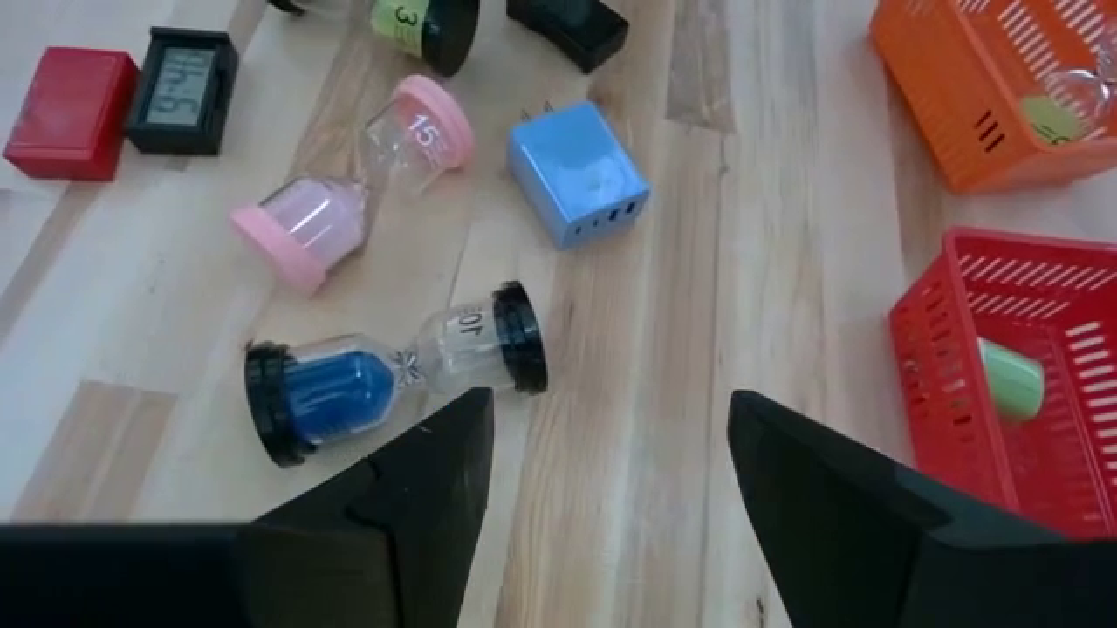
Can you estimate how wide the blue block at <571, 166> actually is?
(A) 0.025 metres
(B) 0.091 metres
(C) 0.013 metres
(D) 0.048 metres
(D)
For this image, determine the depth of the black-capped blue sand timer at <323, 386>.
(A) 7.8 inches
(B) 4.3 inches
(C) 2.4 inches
(A)
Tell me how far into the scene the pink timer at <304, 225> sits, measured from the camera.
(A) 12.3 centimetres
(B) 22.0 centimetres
(B)
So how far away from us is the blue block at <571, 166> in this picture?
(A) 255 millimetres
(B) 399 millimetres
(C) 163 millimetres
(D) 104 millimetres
(A)
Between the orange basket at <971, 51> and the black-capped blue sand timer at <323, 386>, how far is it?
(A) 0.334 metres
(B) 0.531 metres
(A)
